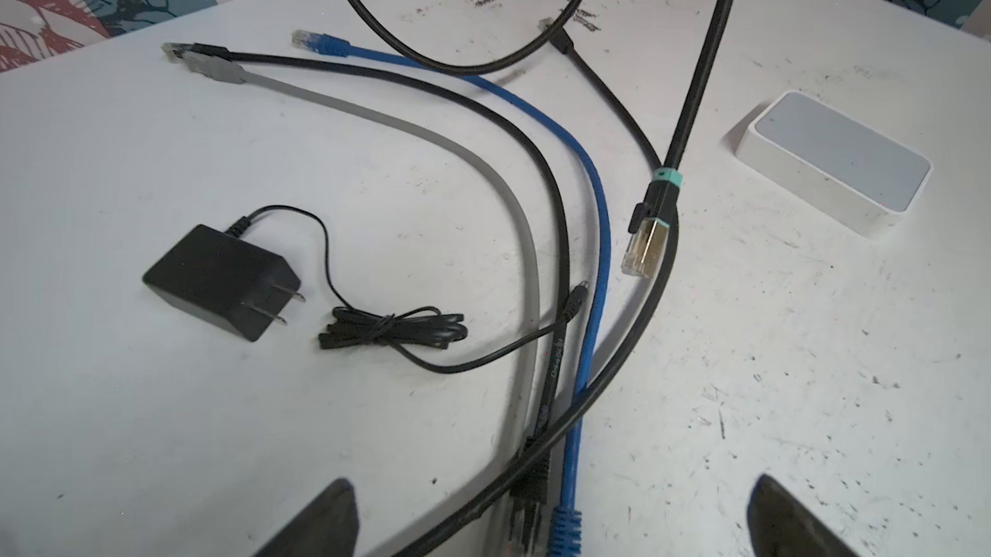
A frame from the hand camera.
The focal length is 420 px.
The white switch @ (x=836, y=160) lies at roughly 26.9 cm from the camera.
From the fingertips, the distance to the black power adapter @ (x=225, y=278) comes to 18.2 cm.
To face the white switch @ (x=836, y=160) head-on, the hand should translate 18.6 cm to the right and 1.7 cm up.
